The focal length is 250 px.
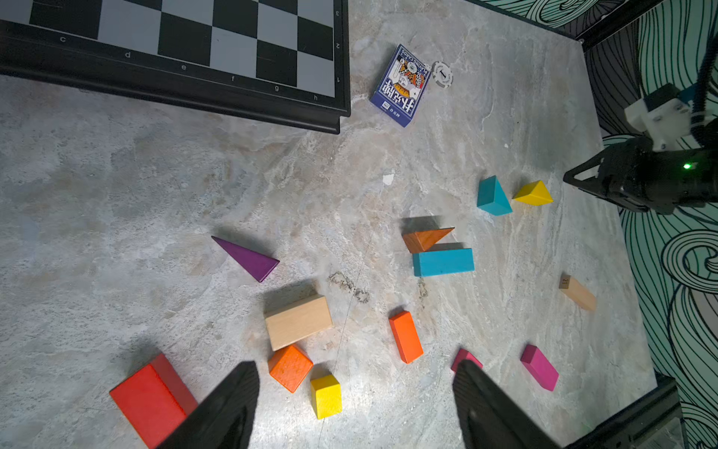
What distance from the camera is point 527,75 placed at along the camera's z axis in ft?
1.547

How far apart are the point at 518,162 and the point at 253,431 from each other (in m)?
0.507

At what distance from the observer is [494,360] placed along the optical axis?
352mm

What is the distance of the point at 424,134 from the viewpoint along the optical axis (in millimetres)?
359

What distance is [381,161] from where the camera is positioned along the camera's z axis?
12.89 inches

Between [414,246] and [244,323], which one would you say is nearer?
[244,323]

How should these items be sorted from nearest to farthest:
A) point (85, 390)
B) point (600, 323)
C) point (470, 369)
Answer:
point (470, 369)
point (85, 390)
point (600, 323)

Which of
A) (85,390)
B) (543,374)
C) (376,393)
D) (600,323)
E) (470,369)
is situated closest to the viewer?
(470,369)

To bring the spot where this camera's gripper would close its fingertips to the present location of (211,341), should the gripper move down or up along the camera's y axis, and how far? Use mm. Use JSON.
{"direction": "down", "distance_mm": 47}

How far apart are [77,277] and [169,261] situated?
0.064 metres

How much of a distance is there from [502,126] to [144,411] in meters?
0.554

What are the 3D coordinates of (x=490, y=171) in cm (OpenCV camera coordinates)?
(21.7, -8.4, 39.9)

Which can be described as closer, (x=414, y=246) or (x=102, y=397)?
(x=102, y=397)

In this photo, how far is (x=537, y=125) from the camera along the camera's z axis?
1.512 ft

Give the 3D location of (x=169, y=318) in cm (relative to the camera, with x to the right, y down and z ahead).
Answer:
(-16.4, 7.4, 22.4)

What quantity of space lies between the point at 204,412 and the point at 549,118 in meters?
0.630

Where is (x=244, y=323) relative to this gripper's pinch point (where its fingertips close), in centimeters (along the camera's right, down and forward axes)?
(-10.7, 3.6, 14.9)

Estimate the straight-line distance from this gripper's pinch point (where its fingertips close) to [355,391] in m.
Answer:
0.215

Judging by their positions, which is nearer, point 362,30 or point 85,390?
point 85,390

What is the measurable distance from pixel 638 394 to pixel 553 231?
34.0 cm

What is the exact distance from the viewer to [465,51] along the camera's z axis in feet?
1.365

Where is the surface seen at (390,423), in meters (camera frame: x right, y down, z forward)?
(0.041, 0.206, 0.285)

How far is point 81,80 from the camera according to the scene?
21.8 cm

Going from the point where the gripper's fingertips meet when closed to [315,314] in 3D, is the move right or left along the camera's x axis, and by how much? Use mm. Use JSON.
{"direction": "left", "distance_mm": 38}

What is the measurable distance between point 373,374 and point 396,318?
6.3 cm

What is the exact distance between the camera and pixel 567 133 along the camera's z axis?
1.619ft

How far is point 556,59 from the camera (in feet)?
1.694
